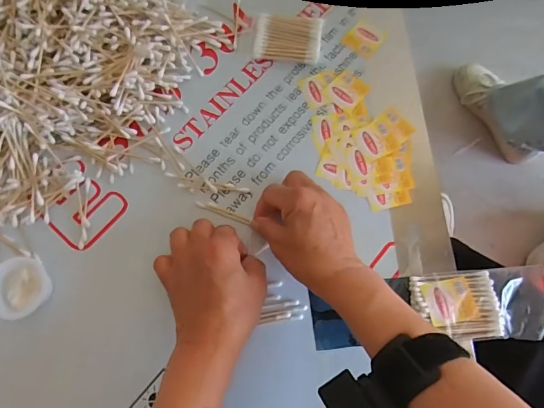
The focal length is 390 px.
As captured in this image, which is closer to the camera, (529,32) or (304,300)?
(304,300)

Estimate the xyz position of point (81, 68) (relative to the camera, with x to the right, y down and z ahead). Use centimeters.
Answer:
(-19.2, -13.6, 39.5)

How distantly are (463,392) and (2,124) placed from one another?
0.441 metres

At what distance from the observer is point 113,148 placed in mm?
418

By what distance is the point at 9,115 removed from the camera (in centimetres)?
38.5

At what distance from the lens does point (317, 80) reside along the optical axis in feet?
1.467

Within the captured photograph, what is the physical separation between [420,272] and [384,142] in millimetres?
140

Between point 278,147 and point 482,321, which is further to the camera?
point 278,147

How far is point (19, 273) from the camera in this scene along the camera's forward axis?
14.18 inches

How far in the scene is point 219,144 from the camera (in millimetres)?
427

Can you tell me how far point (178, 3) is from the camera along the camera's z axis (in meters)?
0.459

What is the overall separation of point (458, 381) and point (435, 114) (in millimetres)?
911

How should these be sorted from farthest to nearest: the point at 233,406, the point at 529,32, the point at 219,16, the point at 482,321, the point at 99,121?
1. the point at 529,32
2. the point at 219,16
3. the point at 99,121
4. the point at 482,321
5. the point at 233,406

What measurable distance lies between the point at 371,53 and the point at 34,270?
423 millimetres

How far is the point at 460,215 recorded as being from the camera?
88.4 cm

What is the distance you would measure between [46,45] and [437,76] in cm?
91.1

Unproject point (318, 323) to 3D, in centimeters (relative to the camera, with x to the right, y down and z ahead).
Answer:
(4.4, 11.3, 37.5)

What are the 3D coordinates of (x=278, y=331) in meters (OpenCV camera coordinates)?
(0.006, 0.118, 0.366)

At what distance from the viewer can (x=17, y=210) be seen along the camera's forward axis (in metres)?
0.393

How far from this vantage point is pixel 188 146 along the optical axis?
0.427 meters

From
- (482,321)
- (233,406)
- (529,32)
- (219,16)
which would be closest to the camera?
(233,406)

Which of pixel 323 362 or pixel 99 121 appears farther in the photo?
pixel 99 121

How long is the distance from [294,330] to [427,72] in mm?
889
